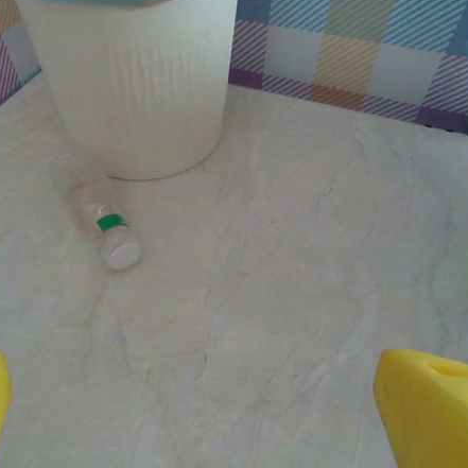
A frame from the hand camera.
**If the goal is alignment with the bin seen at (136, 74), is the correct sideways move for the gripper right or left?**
left

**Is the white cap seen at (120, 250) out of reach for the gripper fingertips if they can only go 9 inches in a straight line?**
yes

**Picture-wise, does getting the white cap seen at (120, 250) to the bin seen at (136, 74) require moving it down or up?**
up

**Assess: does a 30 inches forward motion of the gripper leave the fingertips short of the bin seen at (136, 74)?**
no

